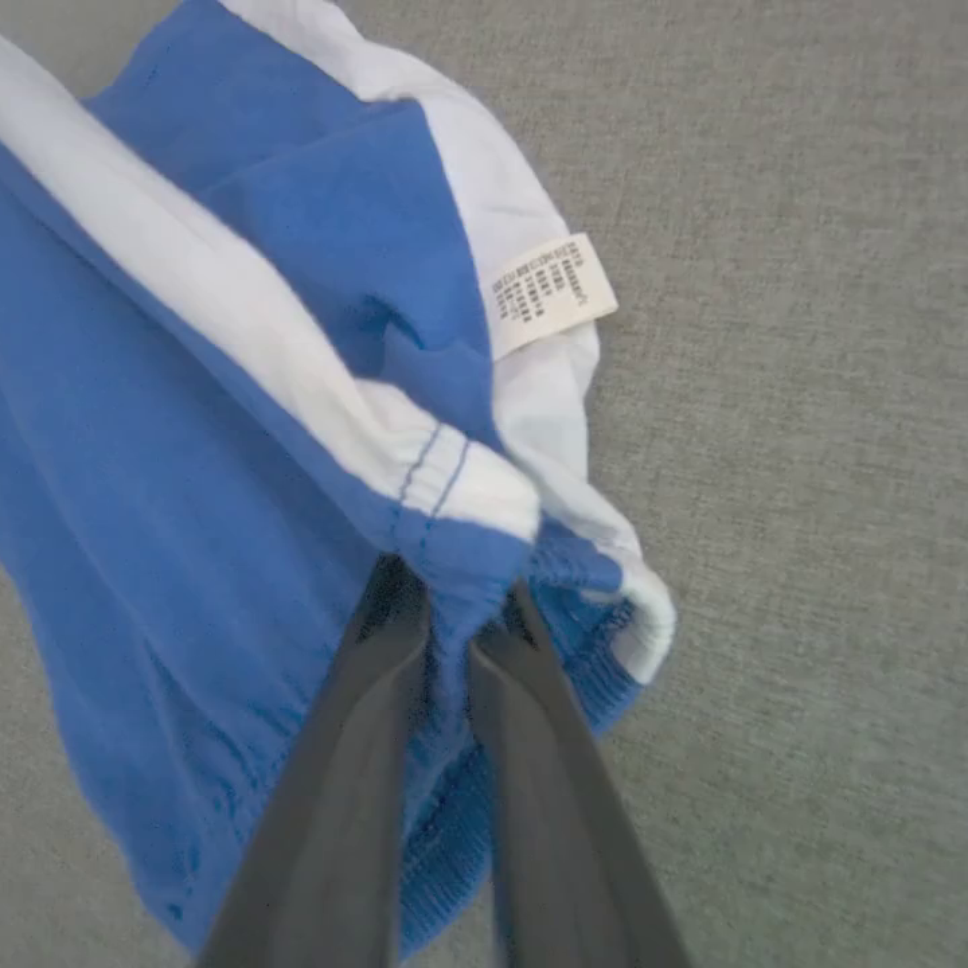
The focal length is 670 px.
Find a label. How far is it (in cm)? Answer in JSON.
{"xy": [551, 293], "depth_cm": 14.5}
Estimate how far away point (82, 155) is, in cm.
11.7
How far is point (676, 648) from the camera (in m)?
0.129
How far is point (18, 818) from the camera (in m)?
0.206
